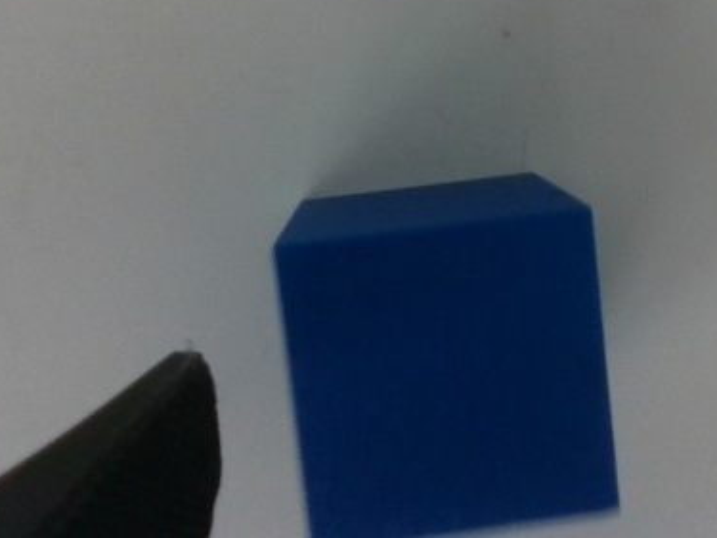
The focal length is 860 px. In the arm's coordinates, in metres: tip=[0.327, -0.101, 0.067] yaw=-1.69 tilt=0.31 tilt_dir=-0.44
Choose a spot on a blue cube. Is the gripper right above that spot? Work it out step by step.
Blue cube: pixel (440, 286)
Going straight down, the gripper lands at: (469, 418)
Gap right in the image ≈ -0.004 m
Gap up in the image ≈ 0.020 m
Image right, in the arm's axes = (cos(yaw), sin(yaw)) = (cos(-1.69), sin(-1.69)) = (-0.119, -0.993)
Image up, in the arm's axes = (-sin(yaw), cos(yaw)) = (0.993, -0.119)
Move = gap right * image right + gap up * image up = -0.004 * (-0.119, -0.993) + 0.020 * (0.993, -0.119) = (0.020, 0.002) m
New position = tip + move = (0.327, -0.101) + (0.020, 0.002) = (0.347, -0.099) m
Length of the move = sqrt(0.020^2 + 0.002^2) = 0.02010 m
Lined up (within 0.02 m)? 0.02010 >= 0.02, so no
